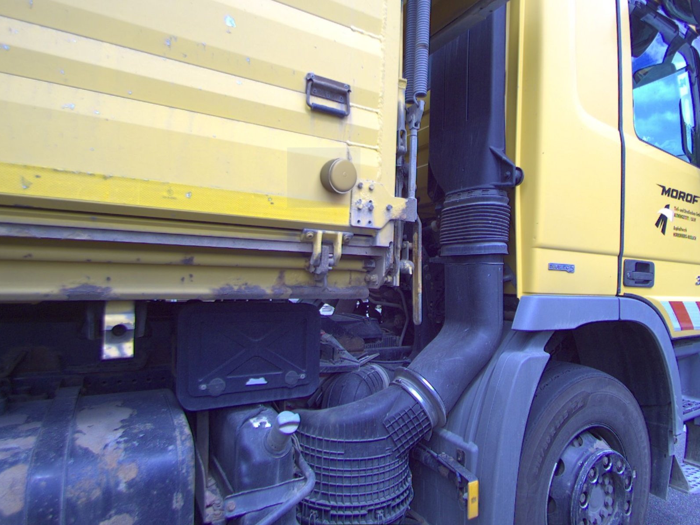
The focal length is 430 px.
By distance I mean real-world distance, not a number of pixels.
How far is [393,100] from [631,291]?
55.1 inches

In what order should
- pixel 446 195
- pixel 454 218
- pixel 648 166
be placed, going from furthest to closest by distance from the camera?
pixel 648 166
pixel 446 195
pixel 454 218

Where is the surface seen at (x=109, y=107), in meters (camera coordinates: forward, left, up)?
(1.19, 0.64, 0.40)

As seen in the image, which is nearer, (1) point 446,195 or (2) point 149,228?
(2) point 149,228

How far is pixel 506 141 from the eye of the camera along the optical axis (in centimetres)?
151

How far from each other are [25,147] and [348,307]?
219 centimetres

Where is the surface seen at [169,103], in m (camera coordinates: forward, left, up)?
(1.30, 0.53, 0.45)

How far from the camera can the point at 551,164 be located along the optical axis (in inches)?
56.0

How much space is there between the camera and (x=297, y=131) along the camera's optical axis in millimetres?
1146

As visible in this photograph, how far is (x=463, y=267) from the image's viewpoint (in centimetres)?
164

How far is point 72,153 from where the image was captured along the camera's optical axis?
115 cm

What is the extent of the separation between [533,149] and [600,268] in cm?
70

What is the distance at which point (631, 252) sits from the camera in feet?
6.37

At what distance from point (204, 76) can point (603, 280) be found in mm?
1618

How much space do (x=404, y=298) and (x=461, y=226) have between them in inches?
31.7

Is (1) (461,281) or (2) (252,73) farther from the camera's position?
(1) (461,281)

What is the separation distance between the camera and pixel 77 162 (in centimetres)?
115

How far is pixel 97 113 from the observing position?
1.17 m

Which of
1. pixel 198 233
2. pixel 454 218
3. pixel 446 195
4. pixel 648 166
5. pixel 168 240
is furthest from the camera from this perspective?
pixel 648 166

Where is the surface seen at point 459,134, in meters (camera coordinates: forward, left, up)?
(1.74, -0.45, 0.50)

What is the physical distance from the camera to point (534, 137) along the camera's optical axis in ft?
5.35

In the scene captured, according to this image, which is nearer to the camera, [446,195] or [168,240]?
[168,240]

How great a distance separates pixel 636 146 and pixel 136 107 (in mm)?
2049
